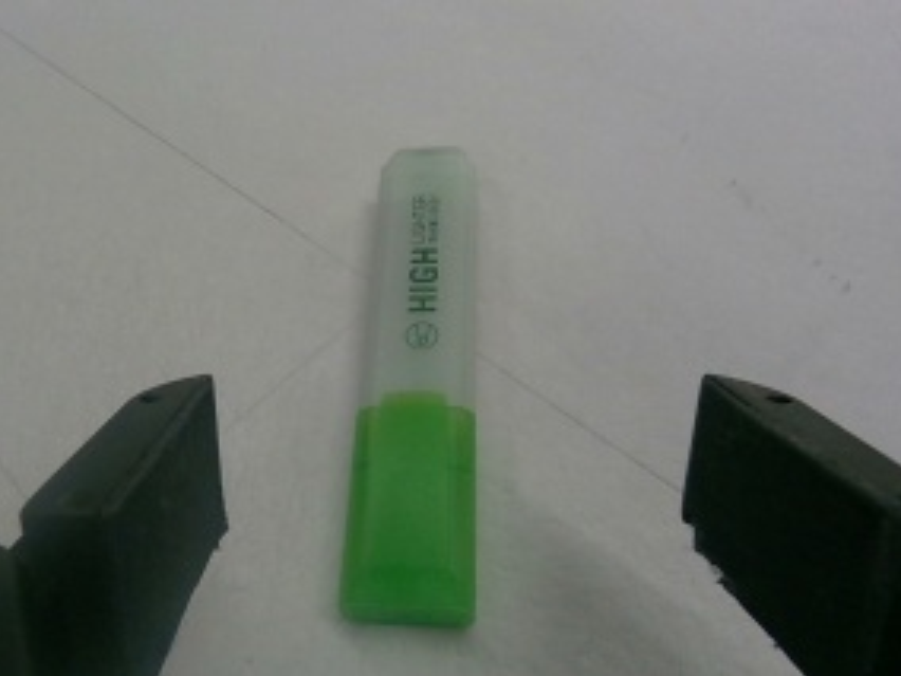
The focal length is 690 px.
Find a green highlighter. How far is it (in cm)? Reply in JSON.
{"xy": [410, 560], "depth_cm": 11.8}
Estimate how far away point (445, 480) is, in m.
0.125
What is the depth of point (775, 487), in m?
0.078
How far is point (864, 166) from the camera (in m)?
0.183
